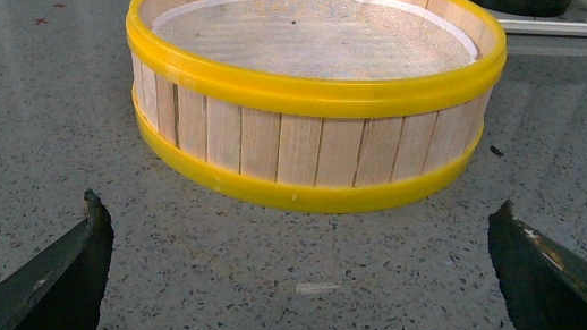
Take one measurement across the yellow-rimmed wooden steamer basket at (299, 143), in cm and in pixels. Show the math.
Actual span: about 17.7 cm
Edge pixels: (134, 72), (486, 102)
Apparent span = sqrt((486 - 134)^2 + (102 - 72)^2) = 353 px
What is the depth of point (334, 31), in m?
0.344
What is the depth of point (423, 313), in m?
0.167
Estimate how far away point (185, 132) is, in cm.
21.5
